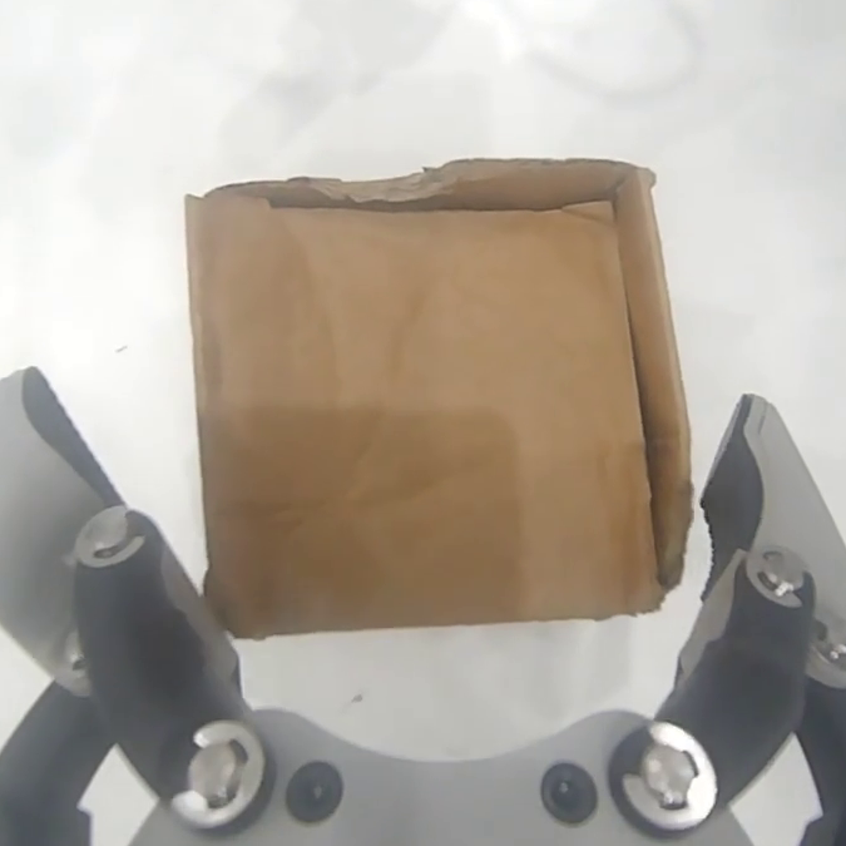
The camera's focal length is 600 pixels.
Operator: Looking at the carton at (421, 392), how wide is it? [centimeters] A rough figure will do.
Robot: 9 cm
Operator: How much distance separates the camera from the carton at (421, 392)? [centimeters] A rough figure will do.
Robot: 11 cm
